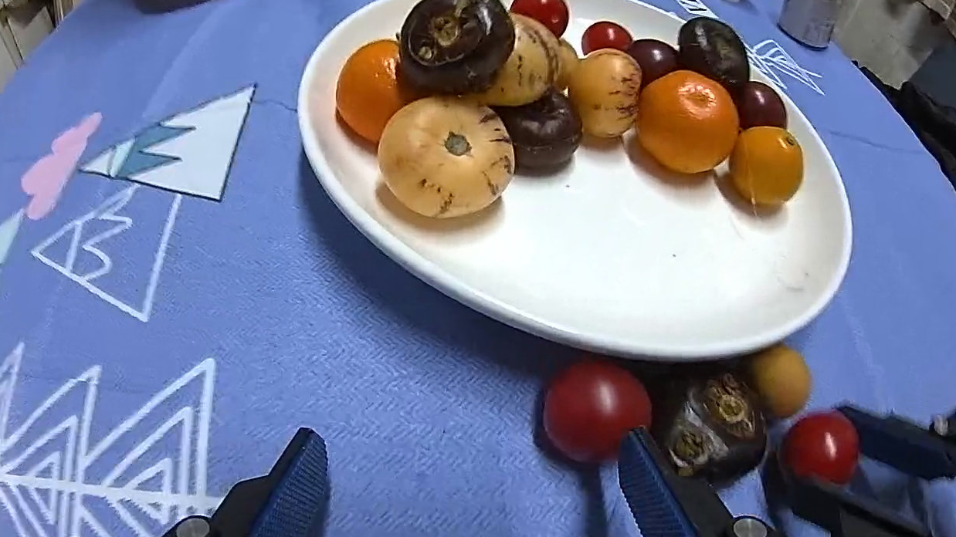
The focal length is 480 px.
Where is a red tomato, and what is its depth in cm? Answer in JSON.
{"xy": [594, 403], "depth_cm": 12.3}
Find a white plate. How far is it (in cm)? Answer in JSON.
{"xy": [619, 256], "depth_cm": 17.2}
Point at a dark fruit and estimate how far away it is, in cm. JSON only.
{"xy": [456, 40], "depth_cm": 13.5}
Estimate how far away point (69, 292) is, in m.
0.15
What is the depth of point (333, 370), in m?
0.15
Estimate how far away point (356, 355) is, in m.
0.15
